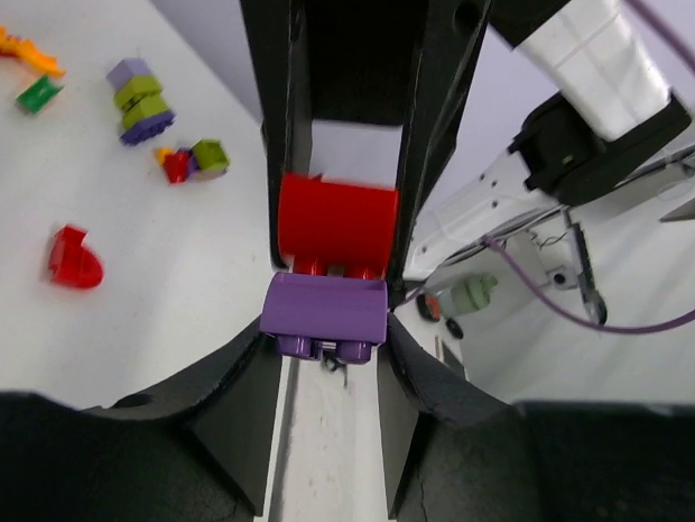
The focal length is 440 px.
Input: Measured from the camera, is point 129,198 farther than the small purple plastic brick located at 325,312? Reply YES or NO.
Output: YES
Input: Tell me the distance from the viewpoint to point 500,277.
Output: 116.8 centimetres
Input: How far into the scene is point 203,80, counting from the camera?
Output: 63.2 centimetres
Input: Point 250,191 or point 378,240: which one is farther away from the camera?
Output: point 250,191
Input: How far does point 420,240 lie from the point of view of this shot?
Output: 53.3 centimetres
